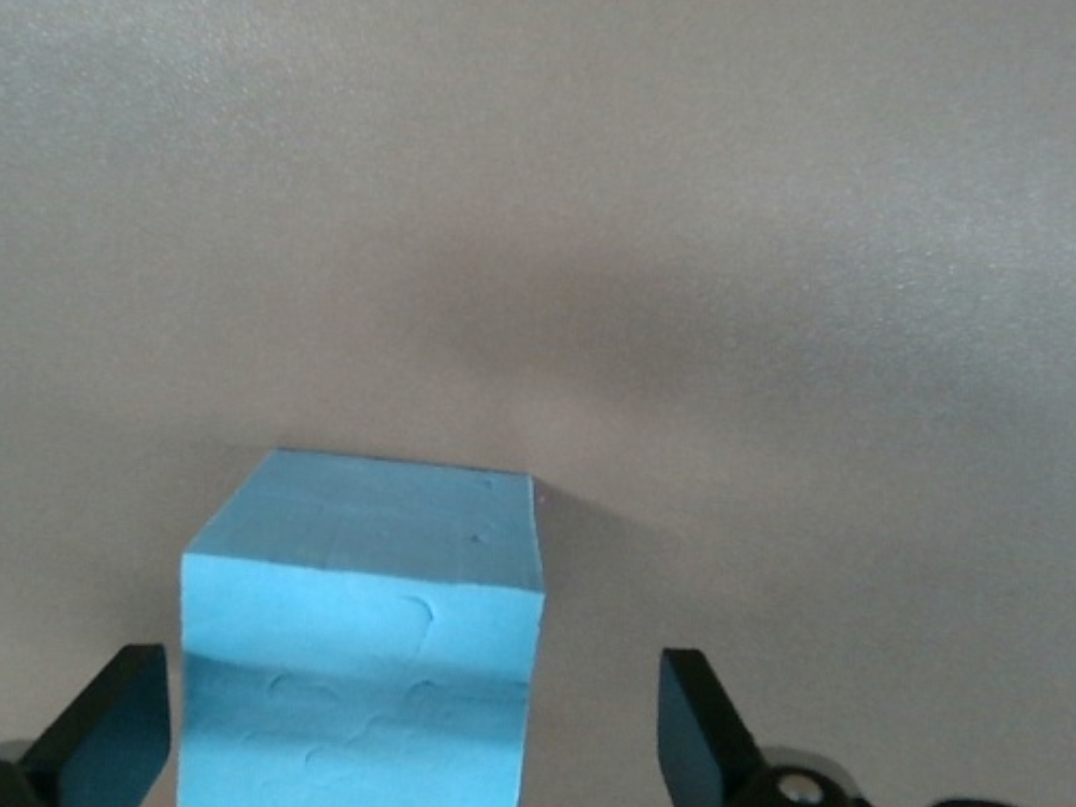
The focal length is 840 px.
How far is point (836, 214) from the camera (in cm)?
18.1
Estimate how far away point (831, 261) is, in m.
0.183
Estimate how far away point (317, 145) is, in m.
0.181
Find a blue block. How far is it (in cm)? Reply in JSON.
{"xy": [364, 595], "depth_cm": 14.0}
